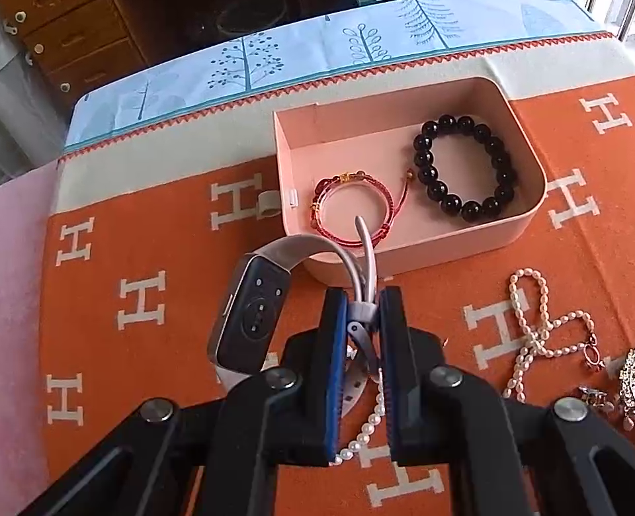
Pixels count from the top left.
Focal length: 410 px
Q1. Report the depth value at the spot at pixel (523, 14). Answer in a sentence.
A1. The distance between the lens and the spot at pixel (523, 14) is 0.362 m.

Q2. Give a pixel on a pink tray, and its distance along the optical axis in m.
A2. (514, 228), 0.240 m

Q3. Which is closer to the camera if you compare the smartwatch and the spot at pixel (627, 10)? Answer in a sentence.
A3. Looking at the smartwatch and the spot at pixel (627, 10), the camera sits closer to the smartwatch.

